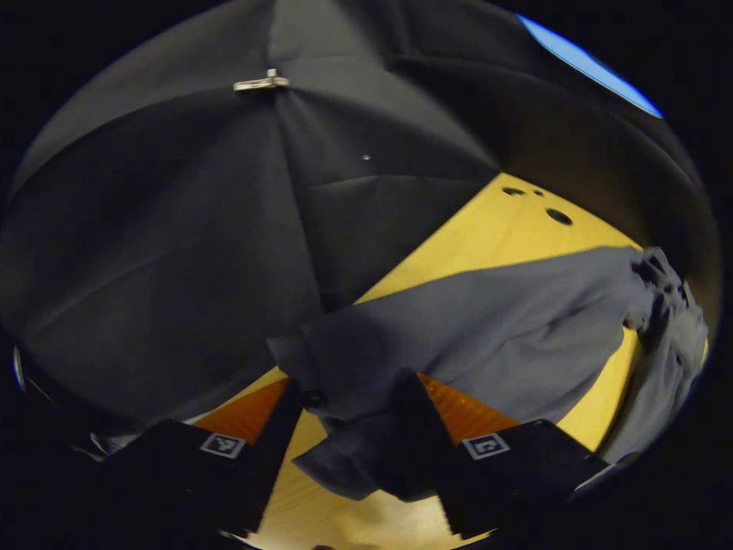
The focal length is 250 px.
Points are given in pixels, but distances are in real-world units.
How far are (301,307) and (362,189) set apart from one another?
0.33 metres

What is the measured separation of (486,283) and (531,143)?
0.38 meters

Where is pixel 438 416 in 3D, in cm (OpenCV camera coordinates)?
(3.3, 7.2, 8.9)

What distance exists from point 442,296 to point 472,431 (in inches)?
4.77

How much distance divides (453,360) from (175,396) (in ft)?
2.03

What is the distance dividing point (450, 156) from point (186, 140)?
1.577ft

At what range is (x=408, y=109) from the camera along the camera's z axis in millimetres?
362

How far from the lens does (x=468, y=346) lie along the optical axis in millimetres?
152

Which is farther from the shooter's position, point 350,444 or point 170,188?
point 170,188

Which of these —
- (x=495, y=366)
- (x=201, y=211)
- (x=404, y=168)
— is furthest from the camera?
(x=404, y=168)

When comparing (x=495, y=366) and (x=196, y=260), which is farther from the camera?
(x=196, y=260)

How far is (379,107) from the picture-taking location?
1.173ft

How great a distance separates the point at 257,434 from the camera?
2.71 inches

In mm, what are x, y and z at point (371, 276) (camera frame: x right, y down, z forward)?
(12, 5, 570)

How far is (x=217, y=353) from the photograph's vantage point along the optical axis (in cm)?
44.2

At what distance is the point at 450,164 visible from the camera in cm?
43.1

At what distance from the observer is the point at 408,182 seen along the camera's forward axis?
466 millimetres

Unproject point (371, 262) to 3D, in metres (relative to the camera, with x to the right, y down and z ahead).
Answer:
(0.011, -0.033, 0.555)

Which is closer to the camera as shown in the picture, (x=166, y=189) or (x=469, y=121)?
(x=166, y=189)

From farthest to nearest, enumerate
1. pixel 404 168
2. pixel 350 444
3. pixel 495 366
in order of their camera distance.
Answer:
pixel 404 168
pixel 495 366
pixel 350 444

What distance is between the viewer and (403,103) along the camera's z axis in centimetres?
35.5

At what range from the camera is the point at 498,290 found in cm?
18.4

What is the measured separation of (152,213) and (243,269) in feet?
0.71
